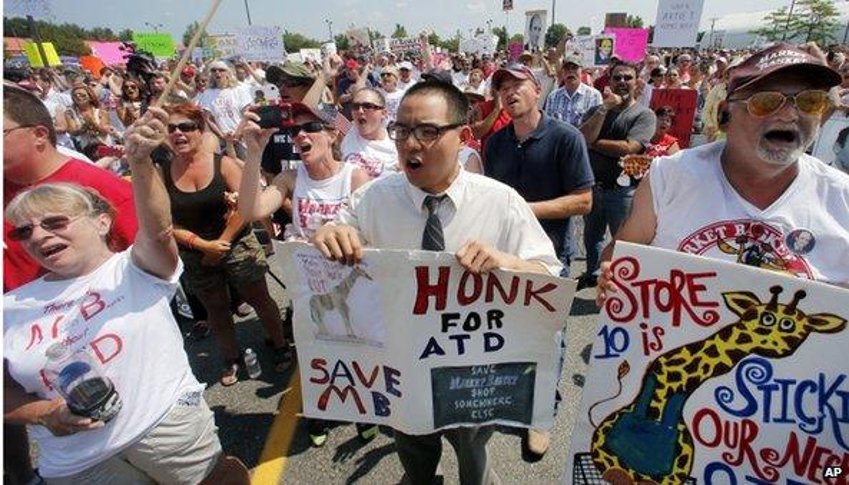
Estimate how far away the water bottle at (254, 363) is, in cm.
376.2
